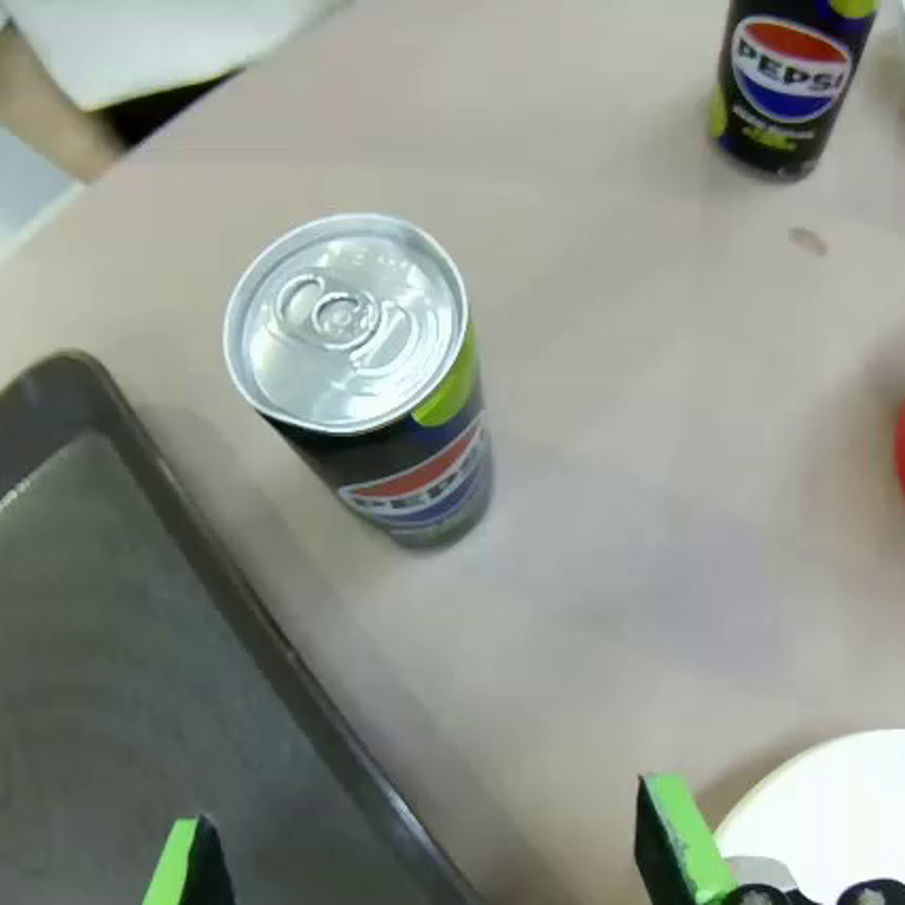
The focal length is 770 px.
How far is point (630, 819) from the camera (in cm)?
22.1
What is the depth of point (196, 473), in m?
0.271
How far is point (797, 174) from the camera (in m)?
0.253
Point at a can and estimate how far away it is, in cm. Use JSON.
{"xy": [350, 333], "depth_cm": 14.5}
